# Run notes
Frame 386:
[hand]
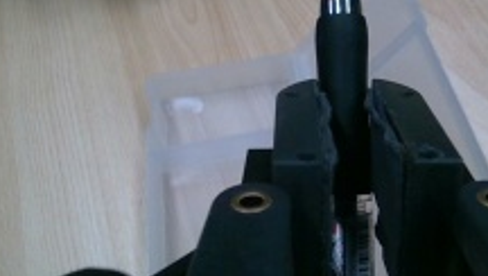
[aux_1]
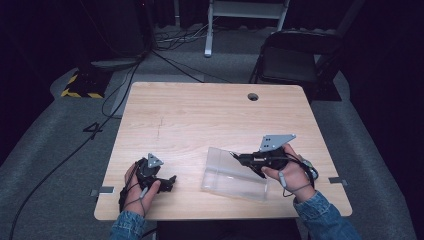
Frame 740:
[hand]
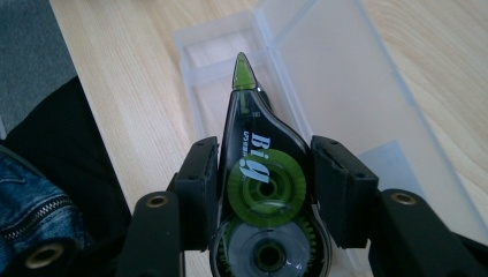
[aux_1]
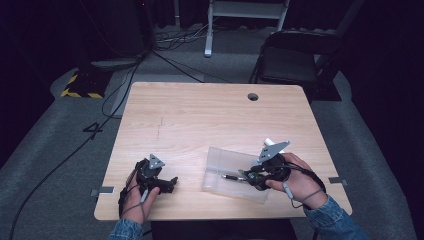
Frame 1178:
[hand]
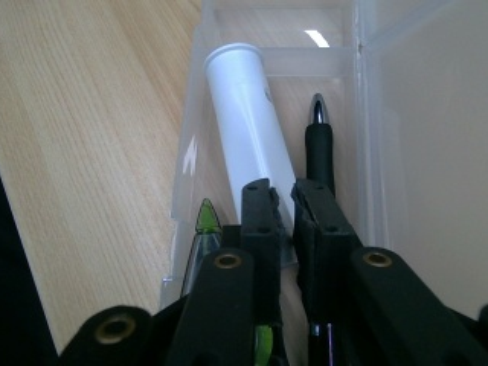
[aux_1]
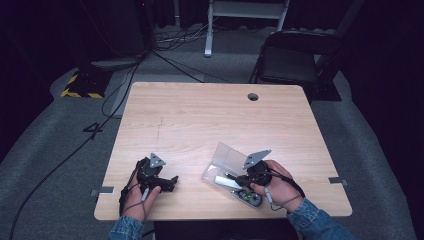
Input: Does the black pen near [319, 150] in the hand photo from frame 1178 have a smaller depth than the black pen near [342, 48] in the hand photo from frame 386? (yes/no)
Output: No
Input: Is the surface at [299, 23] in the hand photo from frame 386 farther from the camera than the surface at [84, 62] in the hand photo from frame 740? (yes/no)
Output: Yes
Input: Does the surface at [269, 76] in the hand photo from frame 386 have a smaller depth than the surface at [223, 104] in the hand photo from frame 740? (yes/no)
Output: No
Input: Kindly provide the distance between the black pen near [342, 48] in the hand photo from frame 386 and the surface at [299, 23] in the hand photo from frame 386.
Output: 7.5 inches
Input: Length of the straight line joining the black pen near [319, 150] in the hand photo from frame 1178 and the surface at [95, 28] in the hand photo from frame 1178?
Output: 5.4 inches
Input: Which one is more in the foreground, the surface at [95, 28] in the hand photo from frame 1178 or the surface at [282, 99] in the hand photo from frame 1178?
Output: The surface at [282, 99] in the hand photo from frame 1178
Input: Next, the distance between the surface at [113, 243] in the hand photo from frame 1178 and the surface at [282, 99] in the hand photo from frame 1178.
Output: 3.9 inches
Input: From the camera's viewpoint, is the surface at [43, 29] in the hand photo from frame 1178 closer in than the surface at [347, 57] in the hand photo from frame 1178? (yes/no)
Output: No
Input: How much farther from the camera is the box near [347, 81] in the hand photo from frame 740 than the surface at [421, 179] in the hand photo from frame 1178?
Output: 2.9 inches
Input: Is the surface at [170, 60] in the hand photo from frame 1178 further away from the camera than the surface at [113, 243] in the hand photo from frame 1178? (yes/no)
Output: Yes
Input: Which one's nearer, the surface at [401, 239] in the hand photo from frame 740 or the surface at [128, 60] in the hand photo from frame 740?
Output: The surface at [401, 239] in the hand photo from frame 740
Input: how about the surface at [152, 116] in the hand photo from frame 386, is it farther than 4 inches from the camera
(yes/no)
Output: Yes
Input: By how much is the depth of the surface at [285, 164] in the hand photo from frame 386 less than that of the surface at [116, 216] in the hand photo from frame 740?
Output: 6.6 inches
